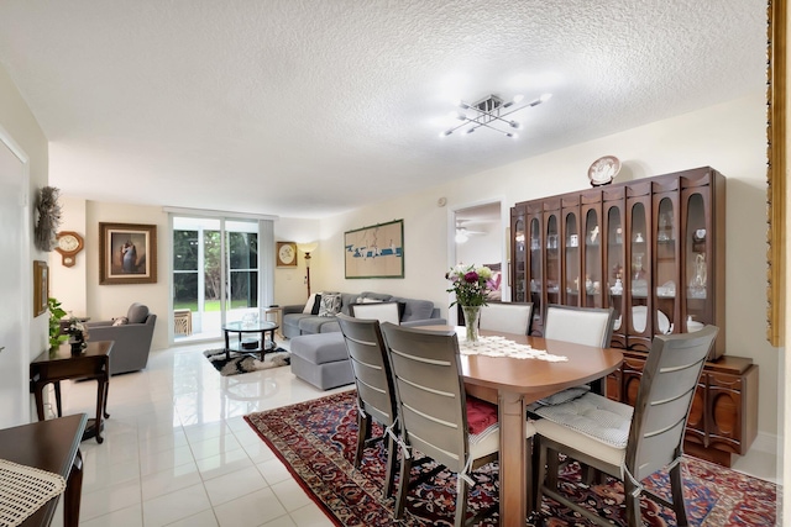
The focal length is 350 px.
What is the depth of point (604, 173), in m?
3.01
